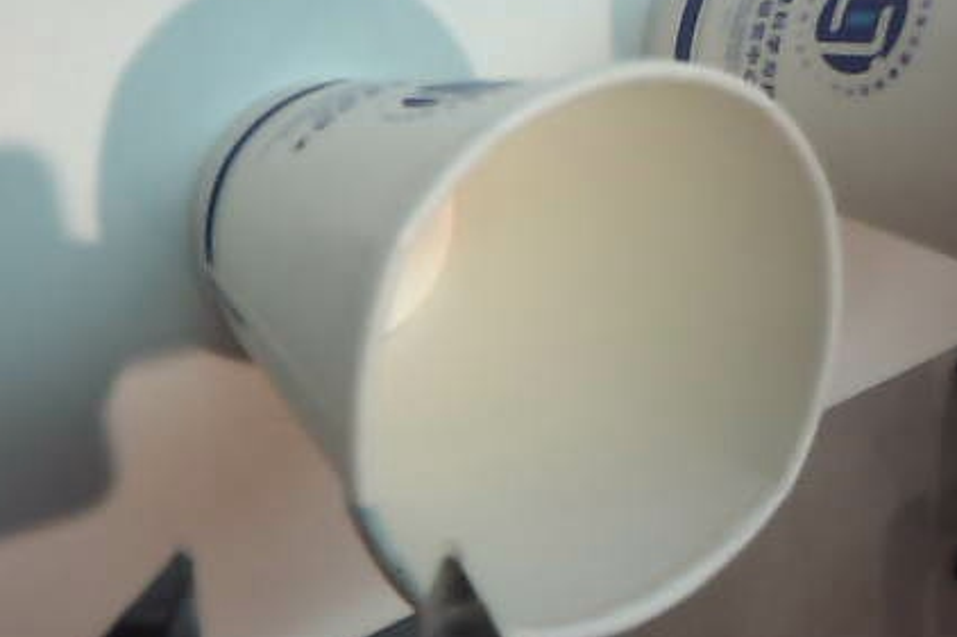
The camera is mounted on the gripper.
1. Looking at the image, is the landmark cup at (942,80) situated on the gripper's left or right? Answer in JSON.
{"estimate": "right"}
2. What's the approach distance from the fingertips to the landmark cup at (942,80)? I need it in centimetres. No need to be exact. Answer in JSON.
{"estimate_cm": 8}
